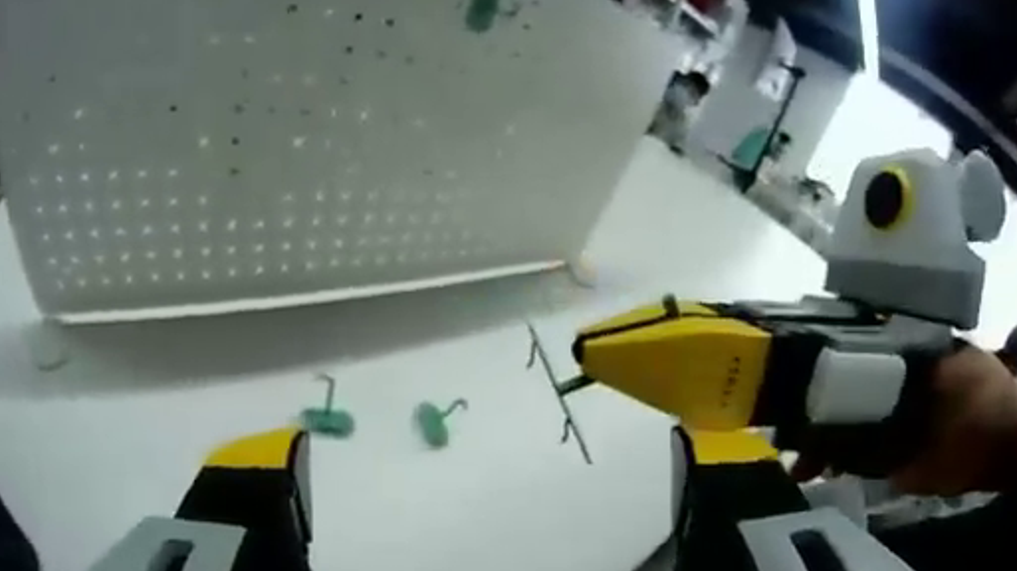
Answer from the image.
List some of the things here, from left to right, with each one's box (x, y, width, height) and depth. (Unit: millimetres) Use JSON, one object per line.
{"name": "green hook", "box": [301, 375, 54, 63], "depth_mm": 302}
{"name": "green hook", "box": [414, 399, 54, 51], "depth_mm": 344}

